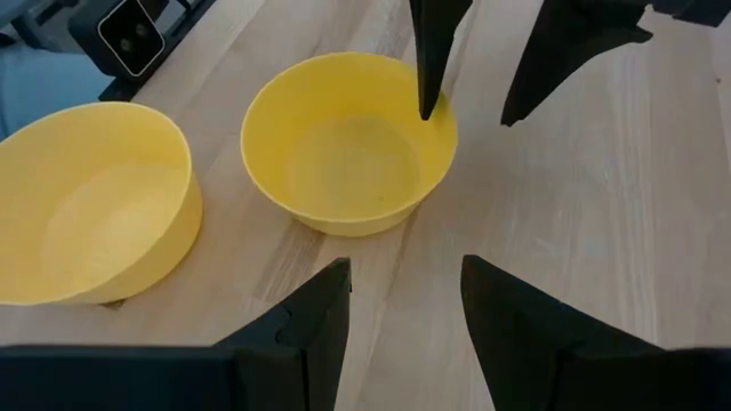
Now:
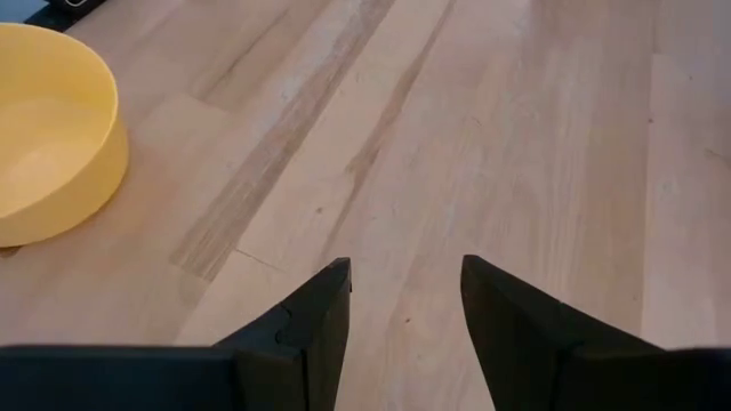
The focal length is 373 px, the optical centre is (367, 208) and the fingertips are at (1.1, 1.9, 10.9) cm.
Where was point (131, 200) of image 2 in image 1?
[210, 244]
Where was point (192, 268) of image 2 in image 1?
[275, 298]
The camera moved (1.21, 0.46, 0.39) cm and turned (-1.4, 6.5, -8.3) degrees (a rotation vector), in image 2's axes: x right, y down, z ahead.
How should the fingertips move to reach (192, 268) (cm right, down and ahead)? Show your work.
In image 1: (275, 298)
Lens distortion: small
Corrected for the turn = (275, 298) rotated by (1.4, -6.5, 8.3) degrees = (217, 274)
Parallax in x = 217 - 192 = 25 px
Pixels from centre = 217 - 367 = -150 px
Depth = (focal length * move right - pixels from centre * move ahead) / parallax = (373 * 1.21 - (-150) * 0.39) / 25 = (451.33 - (-58.5)) / 25 = 509.83 / 25 = 20.4 cm
Right of the camera = (x - centre x) * depth / focal length = (192 - 367) * 20.4 / 373 = -9.6 cm
Down from the camera = (y - centre y) * depth / focal length = (268 - 208) * 20.4 / 373 = 3.3 cm
Offset = (right, down, depth) - fingertips = (-9.6, 3.3, 20.4) - (1.1, 1.9, 10.9) = (-10.7, 1.4, 9.5) cm
Would the fingertips close on that exact spot? no
